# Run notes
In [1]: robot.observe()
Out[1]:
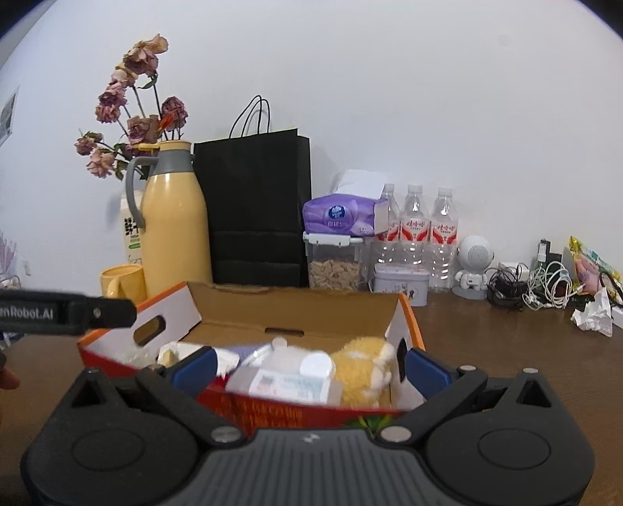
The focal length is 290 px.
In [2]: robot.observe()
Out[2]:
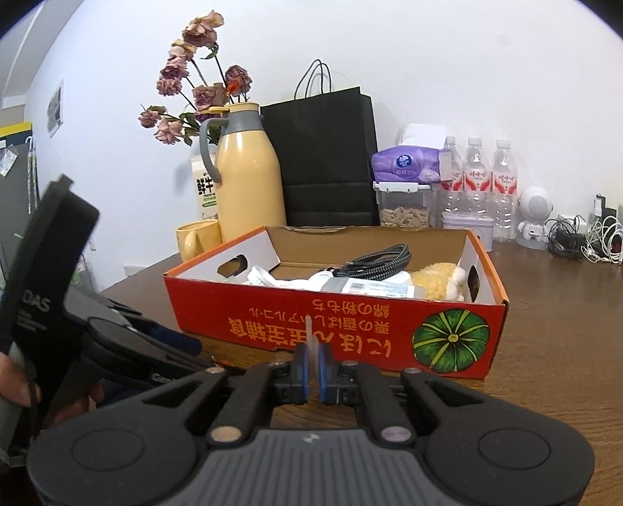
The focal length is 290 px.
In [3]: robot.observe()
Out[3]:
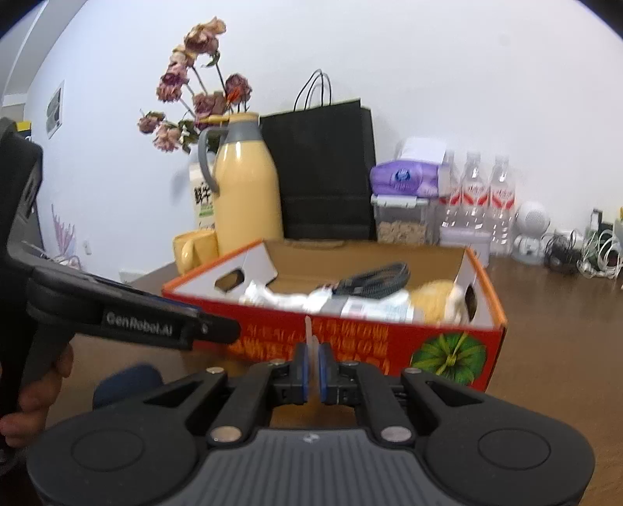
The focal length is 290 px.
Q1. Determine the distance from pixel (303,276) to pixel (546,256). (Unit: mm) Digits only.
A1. 546

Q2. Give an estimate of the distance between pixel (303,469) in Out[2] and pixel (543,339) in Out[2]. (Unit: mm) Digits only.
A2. 302

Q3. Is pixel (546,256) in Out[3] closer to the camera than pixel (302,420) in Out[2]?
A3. no

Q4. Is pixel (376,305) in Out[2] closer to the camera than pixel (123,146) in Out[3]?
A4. yes

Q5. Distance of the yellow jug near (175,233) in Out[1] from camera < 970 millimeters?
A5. yes

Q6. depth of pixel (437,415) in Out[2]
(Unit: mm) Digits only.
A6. 60

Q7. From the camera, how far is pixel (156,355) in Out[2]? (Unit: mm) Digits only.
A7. 133

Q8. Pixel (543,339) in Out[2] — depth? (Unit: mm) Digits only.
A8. 225

